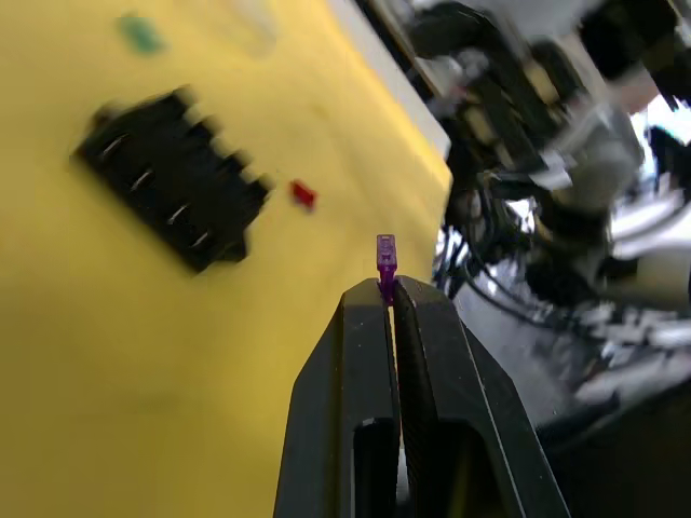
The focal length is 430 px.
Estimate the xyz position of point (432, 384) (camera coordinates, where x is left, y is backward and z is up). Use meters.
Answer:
(-0.013, -0.061, -0.019)

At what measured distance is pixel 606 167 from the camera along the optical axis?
30.2 centimetres

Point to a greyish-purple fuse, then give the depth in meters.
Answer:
(384, 254), 0.100 meters

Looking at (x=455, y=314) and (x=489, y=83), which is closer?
(x=455, y=314)

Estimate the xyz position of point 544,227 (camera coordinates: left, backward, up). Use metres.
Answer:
(-0.187, -0.385, 0.025)

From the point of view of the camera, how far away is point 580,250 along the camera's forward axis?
0.38 metres

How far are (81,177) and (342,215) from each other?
0.17 metres

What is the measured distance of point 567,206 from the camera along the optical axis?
1.147 feet

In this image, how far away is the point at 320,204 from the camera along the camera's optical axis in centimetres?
28.6

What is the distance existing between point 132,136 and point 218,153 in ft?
0.12

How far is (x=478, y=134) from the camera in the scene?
0.23 metres

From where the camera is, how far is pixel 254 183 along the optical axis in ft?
0.66

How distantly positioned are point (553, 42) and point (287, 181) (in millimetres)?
164

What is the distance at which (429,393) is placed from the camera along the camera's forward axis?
6.1 centimetres

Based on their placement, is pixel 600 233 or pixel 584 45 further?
pixel 600 233

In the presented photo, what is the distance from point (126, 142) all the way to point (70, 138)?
2.8 cm

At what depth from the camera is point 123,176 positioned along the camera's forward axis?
0.538ft

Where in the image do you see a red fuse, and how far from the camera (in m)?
[303, 194], 0.272 m

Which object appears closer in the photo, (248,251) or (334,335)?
(334,335)
